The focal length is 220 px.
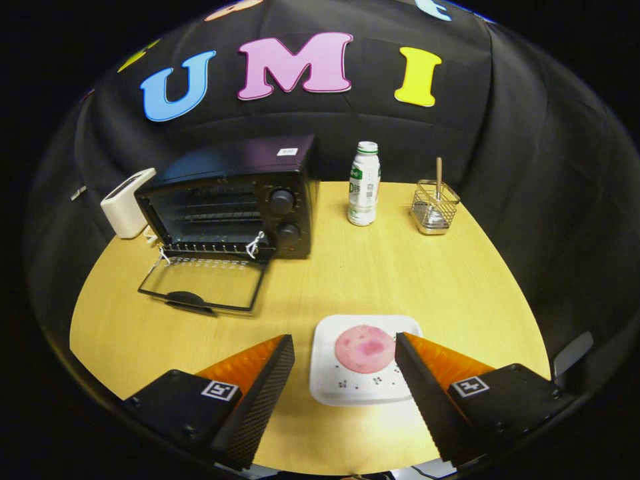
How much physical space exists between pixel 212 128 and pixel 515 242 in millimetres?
1243

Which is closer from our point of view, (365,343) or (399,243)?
(365,343)

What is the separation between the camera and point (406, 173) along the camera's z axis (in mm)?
780

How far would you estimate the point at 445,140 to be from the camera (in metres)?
0.669

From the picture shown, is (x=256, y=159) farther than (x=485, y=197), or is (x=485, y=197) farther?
(x=485, y=197)

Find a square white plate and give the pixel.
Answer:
(331, 380)

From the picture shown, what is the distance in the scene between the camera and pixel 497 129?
1.762 ft

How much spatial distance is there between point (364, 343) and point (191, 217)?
0.470 m

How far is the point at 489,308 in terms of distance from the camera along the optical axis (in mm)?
282

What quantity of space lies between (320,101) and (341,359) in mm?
754

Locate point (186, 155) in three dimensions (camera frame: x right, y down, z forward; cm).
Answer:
(-33.1, -23.6, 41.9)

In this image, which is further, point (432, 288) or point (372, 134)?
point (372, 134)

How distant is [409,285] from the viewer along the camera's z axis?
1.127ft

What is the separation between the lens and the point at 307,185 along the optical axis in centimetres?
30.9

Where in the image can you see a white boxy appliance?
(127, 202)

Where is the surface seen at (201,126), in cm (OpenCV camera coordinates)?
(-41.8, -44.2, 56.3)

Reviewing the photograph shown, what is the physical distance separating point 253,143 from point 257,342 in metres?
0.431

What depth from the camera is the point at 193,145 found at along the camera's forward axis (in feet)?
2.001

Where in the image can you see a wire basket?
(435, 207)

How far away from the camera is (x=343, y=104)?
1.881ft
